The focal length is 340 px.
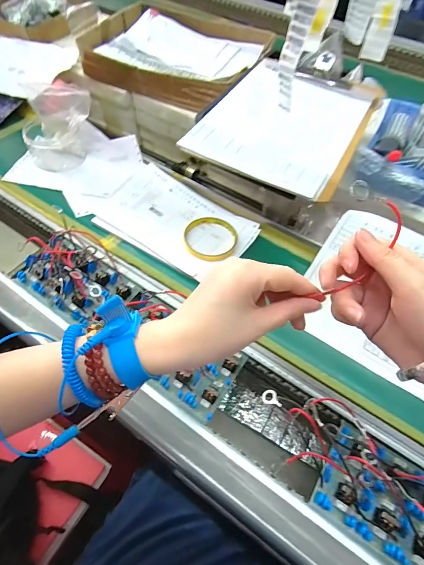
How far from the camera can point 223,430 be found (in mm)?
487

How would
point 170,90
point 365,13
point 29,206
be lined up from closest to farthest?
point 365,13
point 29,206
point 170,90

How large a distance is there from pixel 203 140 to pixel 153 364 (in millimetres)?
374

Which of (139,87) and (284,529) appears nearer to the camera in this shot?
(284,529)

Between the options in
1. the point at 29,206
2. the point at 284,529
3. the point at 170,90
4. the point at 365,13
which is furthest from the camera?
the point at 170,90

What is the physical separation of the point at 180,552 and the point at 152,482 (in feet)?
0.31

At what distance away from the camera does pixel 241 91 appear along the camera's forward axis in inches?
21.56

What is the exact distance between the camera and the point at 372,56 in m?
0.46

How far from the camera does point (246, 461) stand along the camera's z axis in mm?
368

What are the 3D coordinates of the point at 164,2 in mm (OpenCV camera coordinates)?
(-168, -992, 1185)

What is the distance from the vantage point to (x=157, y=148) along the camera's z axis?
0.80m

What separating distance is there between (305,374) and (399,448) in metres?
0.12

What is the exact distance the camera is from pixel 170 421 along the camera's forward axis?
14.75 inches

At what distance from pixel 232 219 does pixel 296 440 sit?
0.34 metres

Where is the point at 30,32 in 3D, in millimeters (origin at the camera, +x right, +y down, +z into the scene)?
(-425, -586, 774)

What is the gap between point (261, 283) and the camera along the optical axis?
22.5 centimetres

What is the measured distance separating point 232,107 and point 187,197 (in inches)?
6.08

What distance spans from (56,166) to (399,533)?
72.6cm

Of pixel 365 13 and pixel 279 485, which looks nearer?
pixel 279 485

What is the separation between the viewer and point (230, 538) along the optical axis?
44.7 cm

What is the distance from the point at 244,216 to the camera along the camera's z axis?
55.0 centimetres

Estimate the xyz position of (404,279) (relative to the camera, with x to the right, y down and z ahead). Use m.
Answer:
(0.121, -0.002, 0.215)

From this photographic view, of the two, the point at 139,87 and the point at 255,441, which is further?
the point at 139,87
